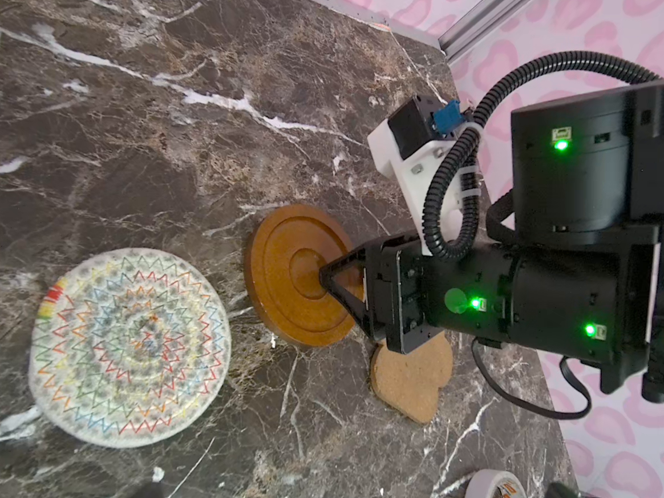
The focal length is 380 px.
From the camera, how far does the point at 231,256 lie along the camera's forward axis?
28.2 cm

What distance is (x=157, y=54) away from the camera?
0.294 m

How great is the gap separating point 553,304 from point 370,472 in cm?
20.3

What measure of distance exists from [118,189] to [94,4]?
0.400ft

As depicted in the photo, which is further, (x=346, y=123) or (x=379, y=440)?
(x=346, y=123)

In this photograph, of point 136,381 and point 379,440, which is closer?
point 136,381

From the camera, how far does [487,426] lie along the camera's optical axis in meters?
0.418

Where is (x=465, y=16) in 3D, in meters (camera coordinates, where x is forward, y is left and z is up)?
(0.604, -0.204, 0.327)

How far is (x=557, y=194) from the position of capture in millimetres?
170

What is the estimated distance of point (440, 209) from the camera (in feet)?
0.689

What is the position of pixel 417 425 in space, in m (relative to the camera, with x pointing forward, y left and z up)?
(0.351, -0.082, -0.158)

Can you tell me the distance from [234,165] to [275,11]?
0.170 m

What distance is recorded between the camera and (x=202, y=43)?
321 mm

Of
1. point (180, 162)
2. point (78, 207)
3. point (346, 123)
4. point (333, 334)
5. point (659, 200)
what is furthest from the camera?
point (346, 123)

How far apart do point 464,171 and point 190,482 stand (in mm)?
233

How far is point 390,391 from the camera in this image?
0.330 m

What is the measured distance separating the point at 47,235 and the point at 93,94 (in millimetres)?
92

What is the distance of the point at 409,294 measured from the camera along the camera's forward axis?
0.239 metres

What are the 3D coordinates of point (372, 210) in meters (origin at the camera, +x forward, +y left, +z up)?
(0.394, -0.041, 0.035)

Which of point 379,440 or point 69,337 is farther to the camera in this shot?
point 379,440

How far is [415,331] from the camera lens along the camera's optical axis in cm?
24.4

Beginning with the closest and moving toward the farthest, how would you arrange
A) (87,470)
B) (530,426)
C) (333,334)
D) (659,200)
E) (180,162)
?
(659,200) < (87,470) < (180,162) < (333,334) < (530,426)
